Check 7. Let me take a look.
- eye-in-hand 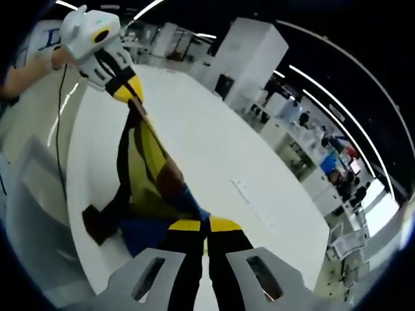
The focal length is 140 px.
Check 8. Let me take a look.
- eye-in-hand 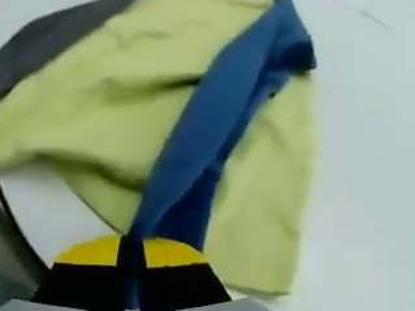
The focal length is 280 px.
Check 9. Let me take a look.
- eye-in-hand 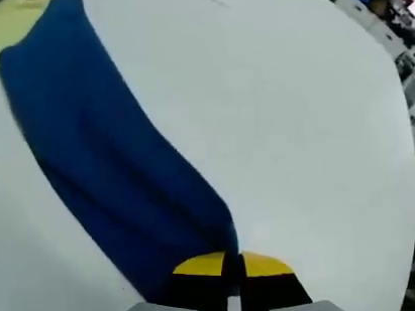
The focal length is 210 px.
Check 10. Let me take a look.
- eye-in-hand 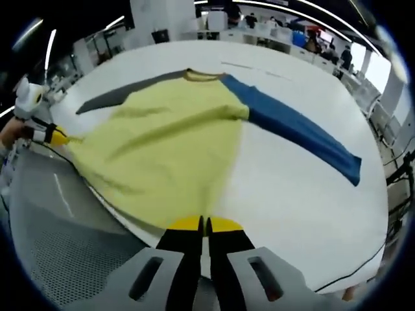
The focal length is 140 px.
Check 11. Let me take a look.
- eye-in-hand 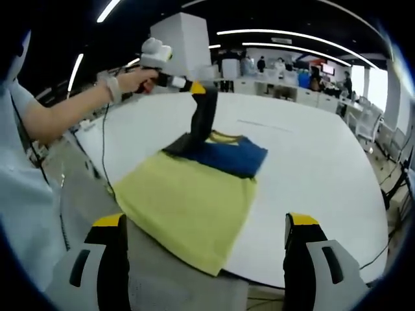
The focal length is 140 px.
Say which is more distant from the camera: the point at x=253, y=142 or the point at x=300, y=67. the point at x=300, y=67
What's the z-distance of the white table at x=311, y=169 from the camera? 0.33 meters
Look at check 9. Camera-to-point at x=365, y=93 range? 0.29 meters
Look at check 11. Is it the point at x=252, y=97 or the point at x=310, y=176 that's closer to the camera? the point at x=310, y=176
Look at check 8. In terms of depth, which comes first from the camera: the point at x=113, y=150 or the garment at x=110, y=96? the point at x=113, y=150
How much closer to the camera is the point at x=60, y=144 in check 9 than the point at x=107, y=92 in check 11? 0.10 meters
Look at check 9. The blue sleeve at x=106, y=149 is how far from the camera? 0.14 meters
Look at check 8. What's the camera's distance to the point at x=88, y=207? 0.16 meters
